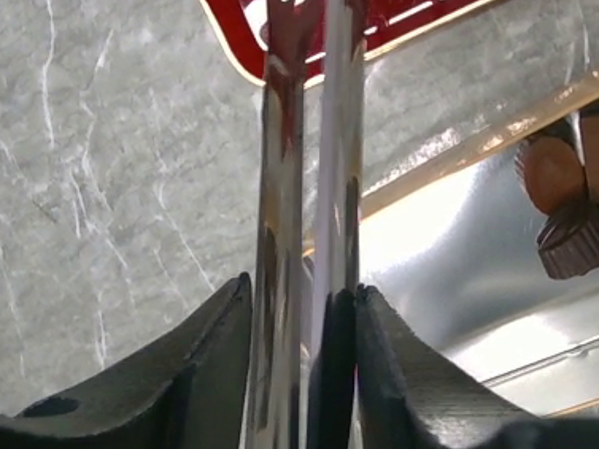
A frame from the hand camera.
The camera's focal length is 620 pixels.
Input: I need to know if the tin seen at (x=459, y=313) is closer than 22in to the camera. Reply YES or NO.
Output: YES.
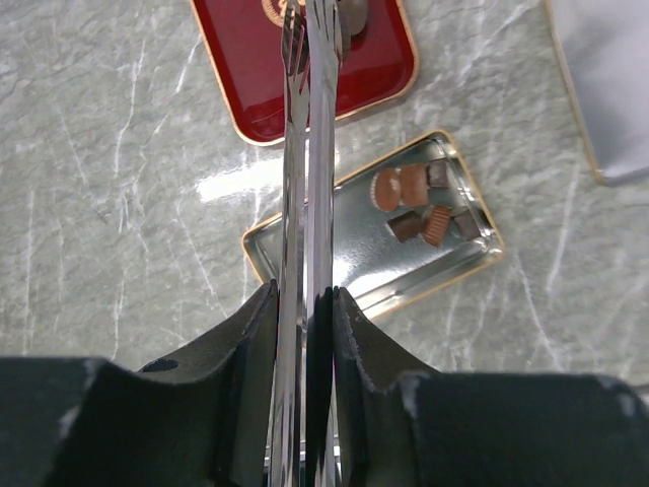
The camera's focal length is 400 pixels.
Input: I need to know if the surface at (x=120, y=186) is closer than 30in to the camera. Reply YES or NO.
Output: YES.
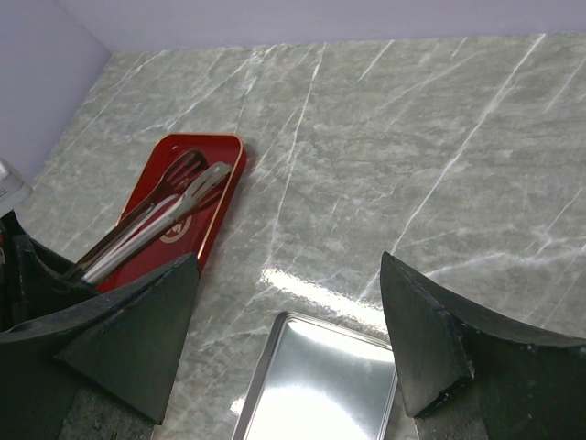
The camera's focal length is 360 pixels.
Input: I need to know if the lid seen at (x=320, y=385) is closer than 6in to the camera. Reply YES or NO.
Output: NO.
